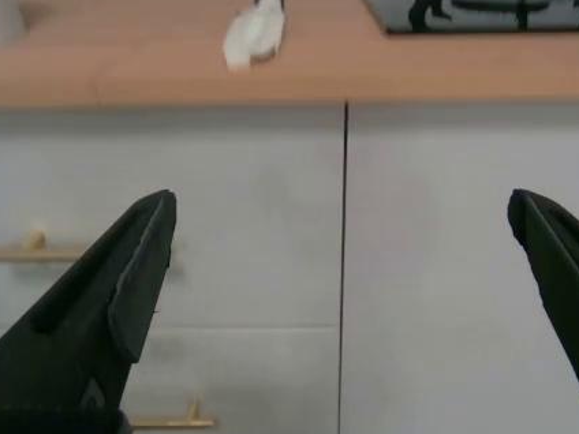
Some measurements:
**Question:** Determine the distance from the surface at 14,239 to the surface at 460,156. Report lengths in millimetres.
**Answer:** 370mm

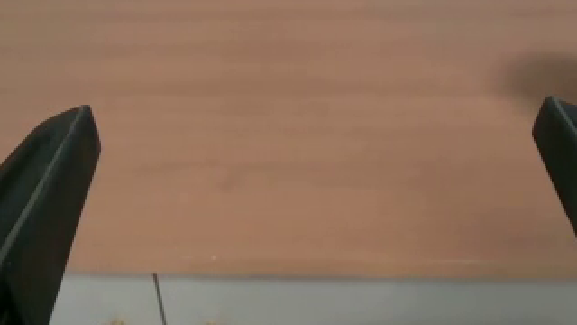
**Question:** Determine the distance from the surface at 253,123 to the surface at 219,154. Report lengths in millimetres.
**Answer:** 58mm

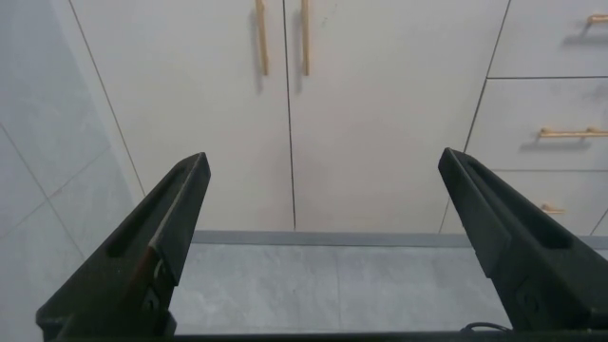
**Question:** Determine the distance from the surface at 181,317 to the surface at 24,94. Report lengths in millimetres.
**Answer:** 620mm

